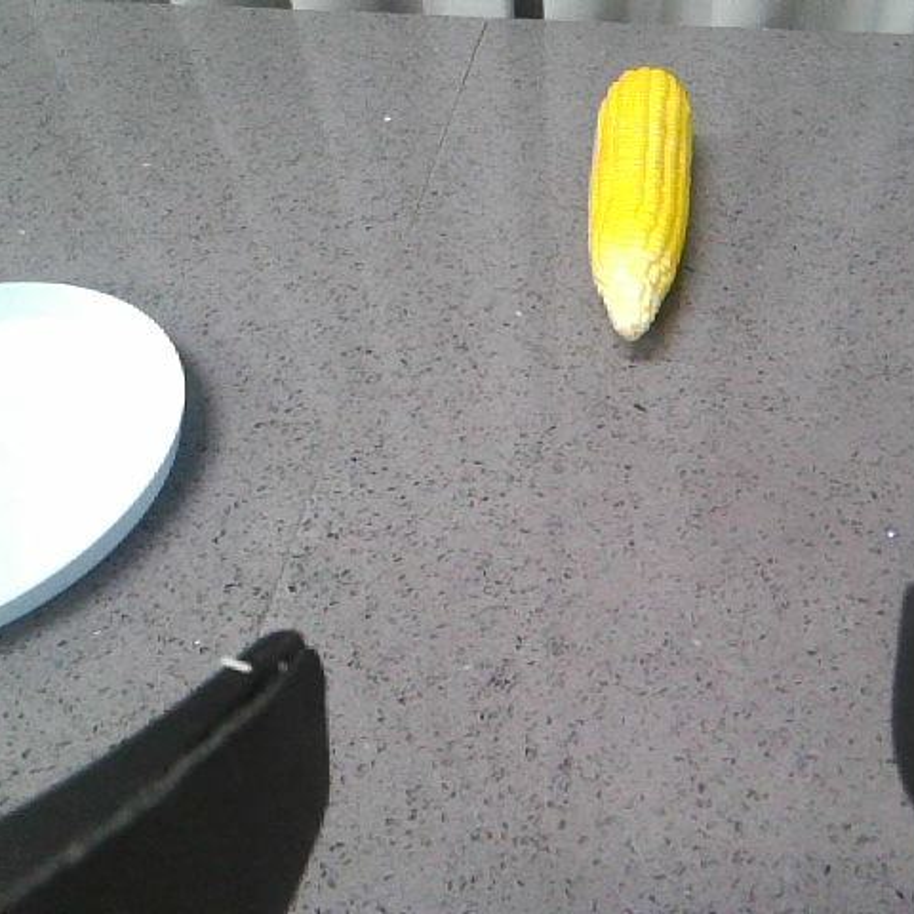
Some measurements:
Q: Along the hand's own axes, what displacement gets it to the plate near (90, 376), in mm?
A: Left 218 mm, down 45 mm, forward 281 mm.
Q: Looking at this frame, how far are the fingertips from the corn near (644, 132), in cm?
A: 38.0 cm.
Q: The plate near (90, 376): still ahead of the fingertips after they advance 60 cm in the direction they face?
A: No.
